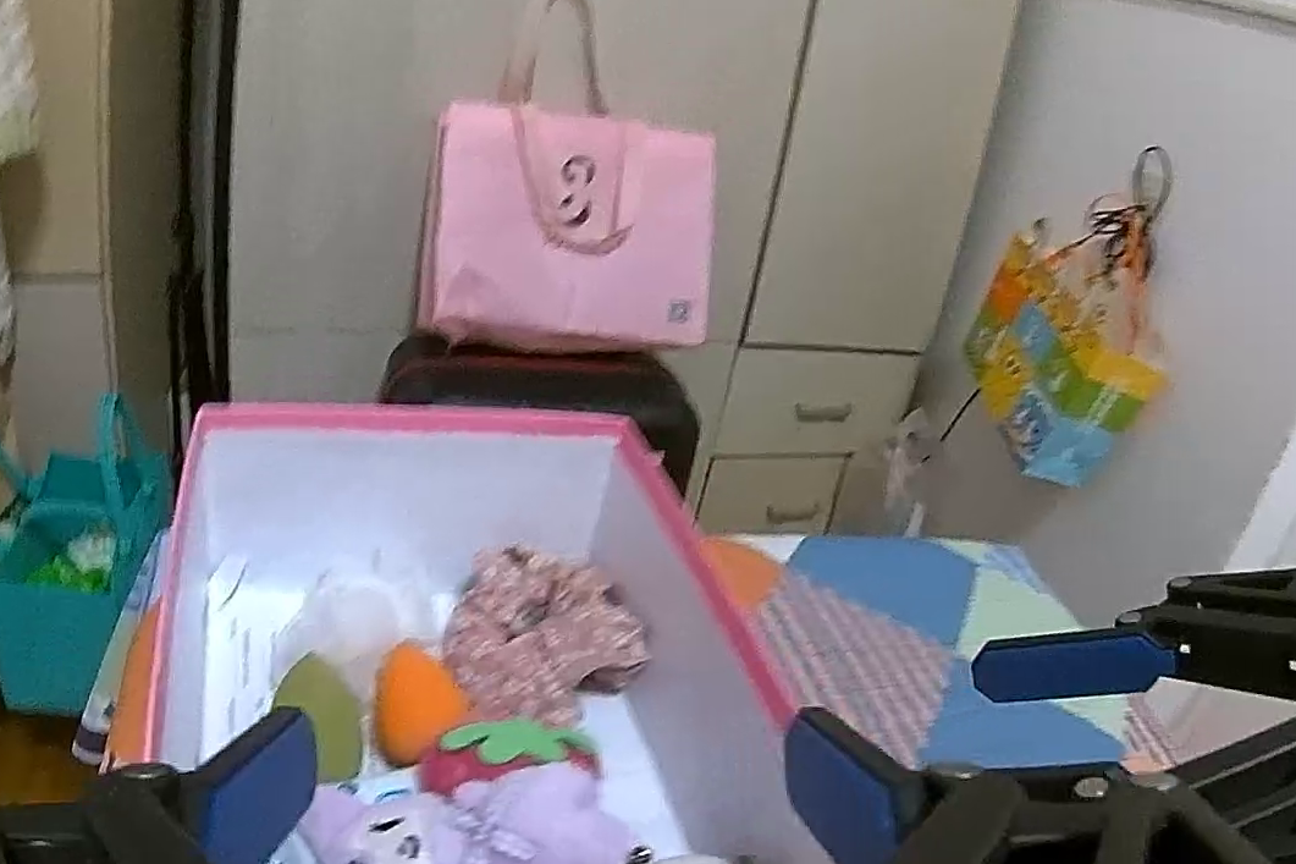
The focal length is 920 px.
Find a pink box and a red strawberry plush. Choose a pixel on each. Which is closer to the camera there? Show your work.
Pink box: pixel (290, 496), depth ≈ 41.4 cm
Red strawberry plush: pixel (486, 749), depth ≈ 31.0 cm
Comparison: 31.0 < 41.4
Closer: red strawberry plush
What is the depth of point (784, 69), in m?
1.015
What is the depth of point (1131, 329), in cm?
88.1
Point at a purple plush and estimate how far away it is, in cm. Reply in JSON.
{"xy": [541, 837], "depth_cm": 26.1}
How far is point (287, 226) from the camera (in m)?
0.987
